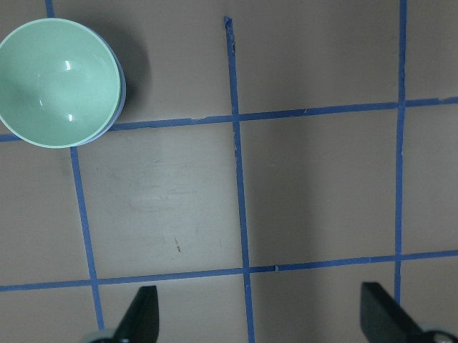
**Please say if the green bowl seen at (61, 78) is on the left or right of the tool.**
left

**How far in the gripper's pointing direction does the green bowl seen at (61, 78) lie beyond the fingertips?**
30.6 cm

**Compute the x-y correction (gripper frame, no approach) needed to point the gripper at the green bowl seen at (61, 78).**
left 24.5 cm, up 15.1 cm

